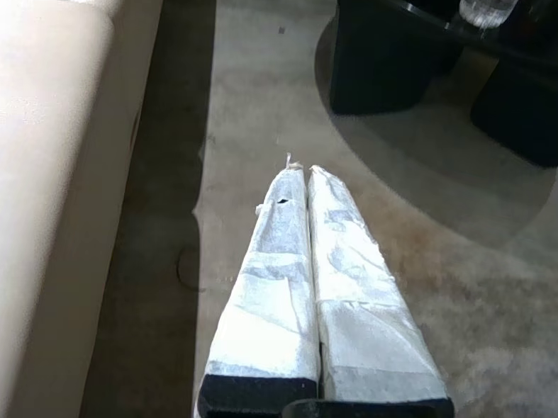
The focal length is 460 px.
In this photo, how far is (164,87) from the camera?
1.097 meters

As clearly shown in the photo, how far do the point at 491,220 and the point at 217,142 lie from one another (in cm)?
61.5

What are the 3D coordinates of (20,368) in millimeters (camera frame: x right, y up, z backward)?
(-176, -109, -303)

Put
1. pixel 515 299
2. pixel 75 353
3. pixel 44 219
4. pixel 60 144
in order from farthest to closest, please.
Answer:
pixel 515 299, pixel 75 353, pixel 60 144, pixel 44 219

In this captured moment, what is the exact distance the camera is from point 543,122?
103.7 centimetres

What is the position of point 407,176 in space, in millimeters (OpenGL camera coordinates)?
(284, 73, -1033)

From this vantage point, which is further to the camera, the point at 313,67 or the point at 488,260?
the point at 313,67

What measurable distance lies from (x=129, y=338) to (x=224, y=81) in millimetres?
674

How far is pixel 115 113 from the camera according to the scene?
0.582 meters

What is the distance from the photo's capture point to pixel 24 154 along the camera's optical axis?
38.3 cm

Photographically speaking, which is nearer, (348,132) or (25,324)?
(25,324)

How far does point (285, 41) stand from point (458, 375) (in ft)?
3.087

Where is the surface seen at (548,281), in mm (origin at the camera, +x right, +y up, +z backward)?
(529, -143, -918)

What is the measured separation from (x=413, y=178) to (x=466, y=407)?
0.478 m

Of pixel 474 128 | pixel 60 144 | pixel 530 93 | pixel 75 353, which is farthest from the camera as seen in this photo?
pixel 474 128

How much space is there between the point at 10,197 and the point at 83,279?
0.140m

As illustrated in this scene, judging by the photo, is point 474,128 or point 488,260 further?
point 474,128

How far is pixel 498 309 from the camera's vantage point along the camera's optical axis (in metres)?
0.865

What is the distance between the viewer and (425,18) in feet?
1.991

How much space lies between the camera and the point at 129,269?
0.803 metres

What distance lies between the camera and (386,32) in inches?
36.24

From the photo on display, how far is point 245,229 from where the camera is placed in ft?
2.909

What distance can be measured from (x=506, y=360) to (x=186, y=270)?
1.908 ft
